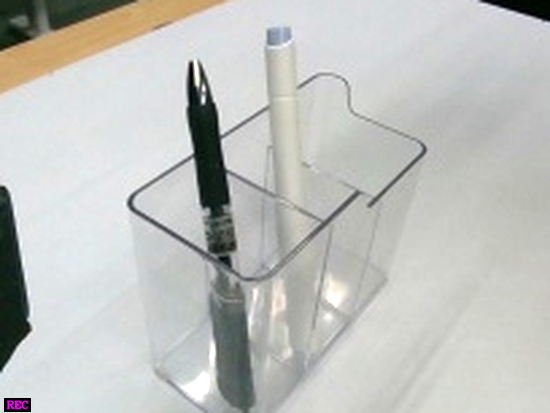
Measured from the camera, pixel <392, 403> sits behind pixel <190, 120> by 45 millimetres.
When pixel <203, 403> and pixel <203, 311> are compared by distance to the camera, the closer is pixel <203, 311>.
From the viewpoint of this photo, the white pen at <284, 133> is 253 millimetres away.
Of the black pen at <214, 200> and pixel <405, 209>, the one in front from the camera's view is the black pen at <214, 200>.
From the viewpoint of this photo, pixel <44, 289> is 302 millimetres away.
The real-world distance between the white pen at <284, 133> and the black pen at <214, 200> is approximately 50 millimetres.
